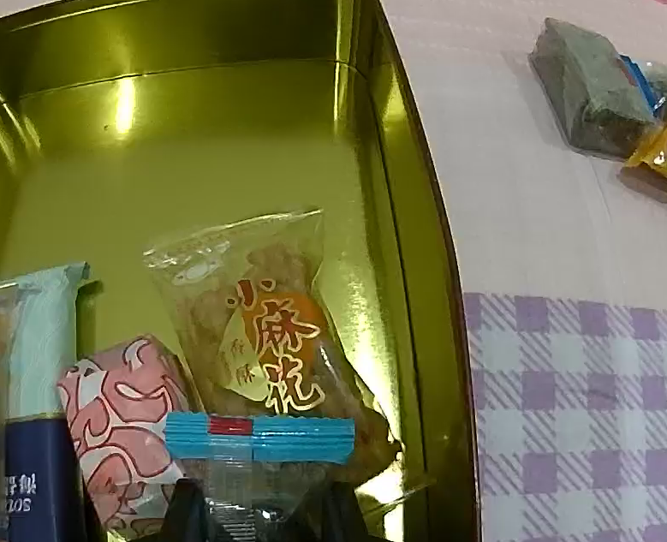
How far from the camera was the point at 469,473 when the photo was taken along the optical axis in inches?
3.86

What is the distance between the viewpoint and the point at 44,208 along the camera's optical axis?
0.178m

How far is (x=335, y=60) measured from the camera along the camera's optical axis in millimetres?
215

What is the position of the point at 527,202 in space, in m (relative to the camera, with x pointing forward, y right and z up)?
(0.194, 0.075, 0.028)

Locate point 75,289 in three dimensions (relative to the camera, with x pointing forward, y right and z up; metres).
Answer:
(0.155, -0.082, -0.004)

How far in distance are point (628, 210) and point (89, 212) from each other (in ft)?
0.702

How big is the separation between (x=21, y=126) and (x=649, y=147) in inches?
10.60

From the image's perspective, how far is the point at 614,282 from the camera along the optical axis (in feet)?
0.595

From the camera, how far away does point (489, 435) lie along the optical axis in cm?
15.3

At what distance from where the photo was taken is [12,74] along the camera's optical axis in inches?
7.51

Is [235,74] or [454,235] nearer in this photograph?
[454,235]

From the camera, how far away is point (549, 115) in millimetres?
219

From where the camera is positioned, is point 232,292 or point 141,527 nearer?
point 141,527

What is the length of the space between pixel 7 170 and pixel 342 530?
0.190m

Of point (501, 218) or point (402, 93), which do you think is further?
point (501, 218)

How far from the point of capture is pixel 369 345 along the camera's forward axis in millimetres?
162

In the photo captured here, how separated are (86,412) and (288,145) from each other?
0.397 ft
